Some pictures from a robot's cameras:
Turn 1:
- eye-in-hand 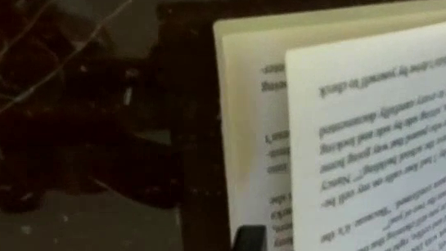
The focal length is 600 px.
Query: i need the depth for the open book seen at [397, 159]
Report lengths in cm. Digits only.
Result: 17.9
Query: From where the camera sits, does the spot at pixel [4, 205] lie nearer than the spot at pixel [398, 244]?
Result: yes
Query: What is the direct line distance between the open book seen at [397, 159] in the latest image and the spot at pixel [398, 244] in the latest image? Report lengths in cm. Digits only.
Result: 3.1
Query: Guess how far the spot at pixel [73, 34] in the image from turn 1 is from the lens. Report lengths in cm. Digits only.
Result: 15.5
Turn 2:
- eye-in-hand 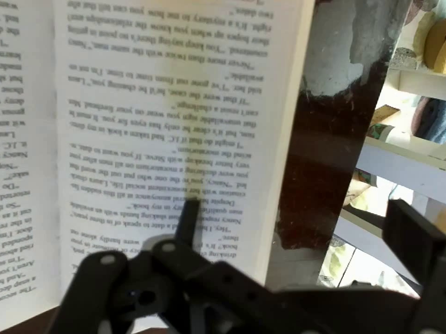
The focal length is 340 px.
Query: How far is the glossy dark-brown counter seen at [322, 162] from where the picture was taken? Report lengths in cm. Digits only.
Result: 30.7
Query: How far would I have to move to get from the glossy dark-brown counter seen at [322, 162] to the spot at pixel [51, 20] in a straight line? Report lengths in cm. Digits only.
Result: 23.7
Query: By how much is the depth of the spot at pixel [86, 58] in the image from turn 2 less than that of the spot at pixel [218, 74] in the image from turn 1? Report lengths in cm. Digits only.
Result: 2.8
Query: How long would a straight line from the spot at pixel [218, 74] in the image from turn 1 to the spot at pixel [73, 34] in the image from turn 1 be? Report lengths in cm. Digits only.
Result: 3.9
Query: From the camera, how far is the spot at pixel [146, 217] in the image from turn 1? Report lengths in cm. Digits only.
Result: 17.5
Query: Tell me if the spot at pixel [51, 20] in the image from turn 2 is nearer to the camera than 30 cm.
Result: yes
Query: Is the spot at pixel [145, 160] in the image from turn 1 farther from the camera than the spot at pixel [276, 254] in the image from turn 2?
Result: no
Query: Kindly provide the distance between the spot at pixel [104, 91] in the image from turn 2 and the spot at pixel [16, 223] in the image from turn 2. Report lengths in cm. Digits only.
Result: 7.4
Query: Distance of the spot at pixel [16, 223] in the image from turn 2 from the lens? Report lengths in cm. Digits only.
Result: 15.8
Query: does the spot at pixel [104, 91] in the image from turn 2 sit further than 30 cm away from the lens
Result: no
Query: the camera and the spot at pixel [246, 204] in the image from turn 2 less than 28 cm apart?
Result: yes
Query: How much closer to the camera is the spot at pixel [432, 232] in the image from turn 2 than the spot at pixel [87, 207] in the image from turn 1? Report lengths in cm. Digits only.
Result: 4.3
